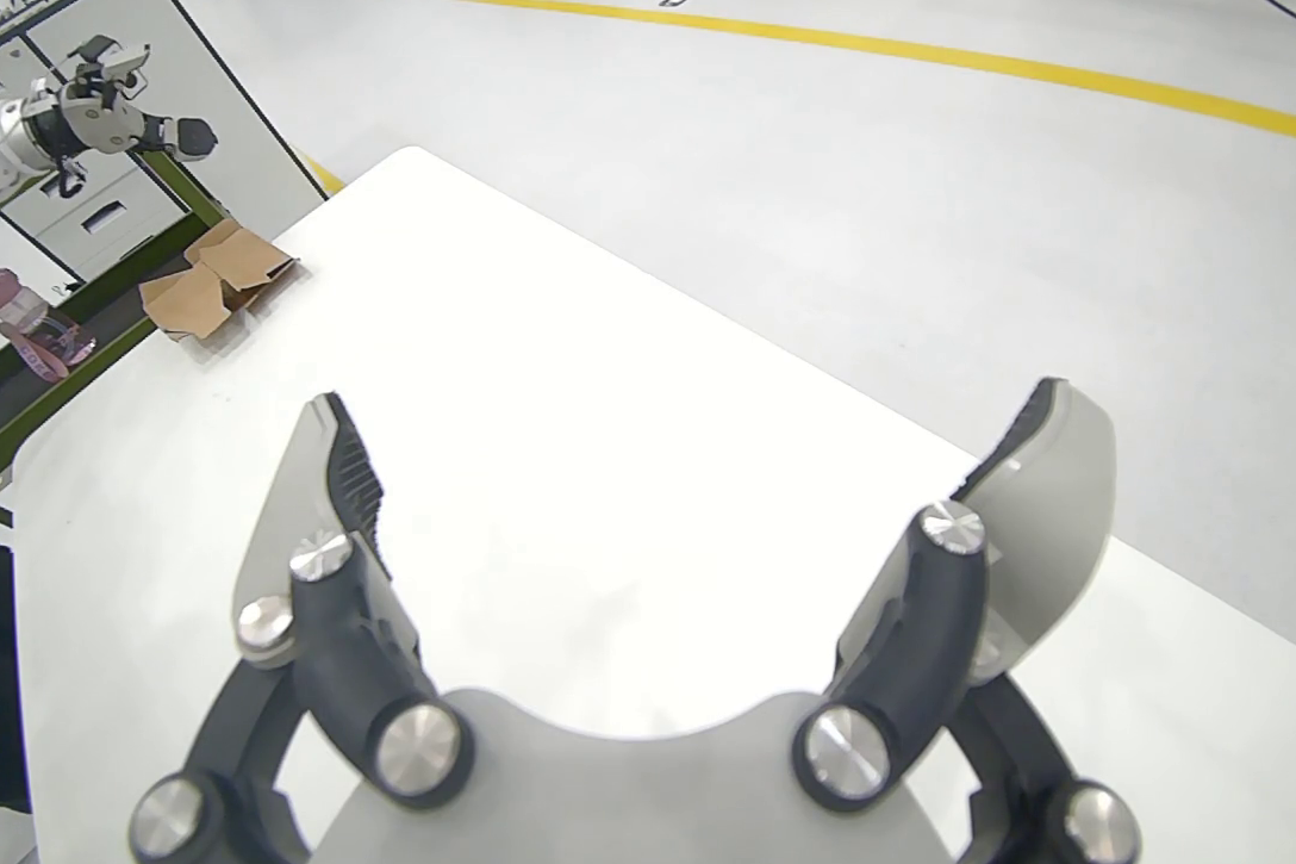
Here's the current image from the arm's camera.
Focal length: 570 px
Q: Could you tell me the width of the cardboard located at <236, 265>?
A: approx. 0.134m
